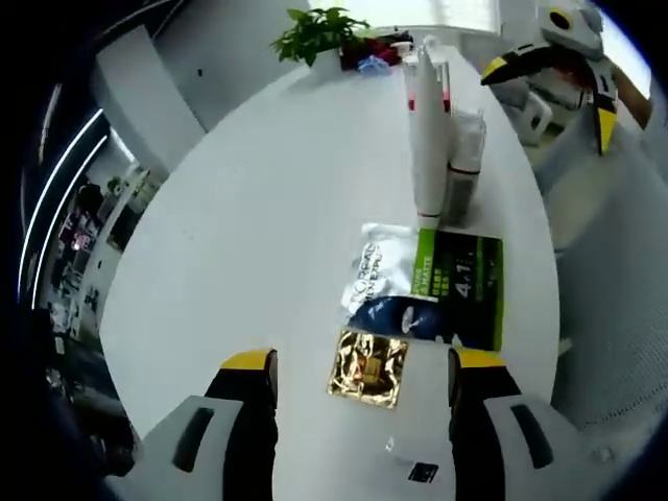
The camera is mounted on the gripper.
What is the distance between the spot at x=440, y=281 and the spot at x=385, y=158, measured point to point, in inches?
About 8.2 in.
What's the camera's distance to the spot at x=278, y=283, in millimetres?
About 247 mm.
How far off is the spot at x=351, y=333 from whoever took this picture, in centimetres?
About 20.0 cm.
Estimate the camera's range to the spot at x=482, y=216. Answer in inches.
About 8.9 in.
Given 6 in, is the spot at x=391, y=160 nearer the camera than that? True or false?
False.
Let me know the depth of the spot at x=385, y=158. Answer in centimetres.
About 31.1 cm.
